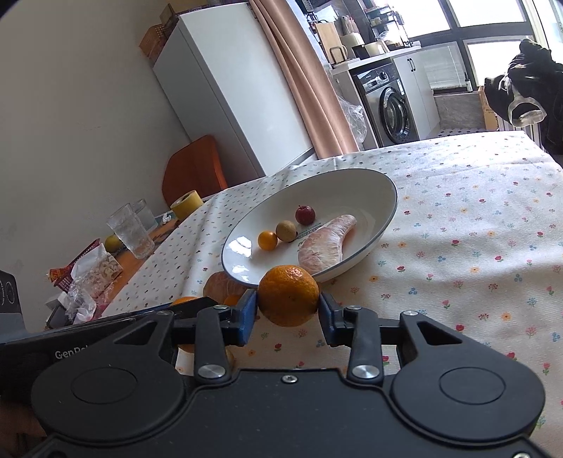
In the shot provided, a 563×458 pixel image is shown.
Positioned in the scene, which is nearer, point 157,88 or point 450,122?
point 157,88

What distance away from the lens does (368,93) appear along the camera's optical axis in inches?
56.04

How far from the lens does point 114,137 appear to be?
3.560ft

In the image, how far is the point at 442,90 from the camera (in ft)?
6.542

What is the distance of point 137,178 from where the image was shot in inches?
47.43

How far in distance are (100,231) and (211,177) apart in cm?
66.3

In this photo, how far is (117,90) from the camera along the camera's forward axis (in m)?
1.037

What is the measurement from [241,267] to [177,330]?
194 millimetres

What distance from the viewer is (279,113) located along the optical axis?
1.095 metres

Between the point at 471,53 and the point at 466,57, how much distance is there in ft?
0.271

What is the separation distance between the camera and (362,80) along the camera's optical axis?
1380mm

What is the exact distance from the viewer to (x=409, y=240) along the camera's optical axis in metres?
0.229

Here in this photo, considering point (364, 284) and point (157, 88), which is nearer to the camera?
point (364, 284)

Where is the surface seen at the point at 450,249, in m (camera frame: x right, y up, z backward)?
(0.139, -0.015, -0.194)

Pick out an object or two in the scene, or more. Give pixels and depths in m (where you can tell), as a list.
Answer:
- plate (387,197)
- small red apple-like fruit (304,215): 0.319 m
- white floral tablecloth (475,247): 0.181 m
- brown round fruit (286,231): 0.303 m
- small orange fruit (267,240): 0.306 m
- peeled pomelo wedge (326,244): 0.245 m

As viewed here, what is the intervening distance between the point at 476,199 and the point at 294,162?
1.009m

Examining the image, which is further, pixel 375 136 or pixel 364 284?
pixel 375 136

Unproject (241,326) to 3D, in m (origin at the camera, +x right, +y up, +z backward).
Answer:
(-0.017, -0.035, -0.093)
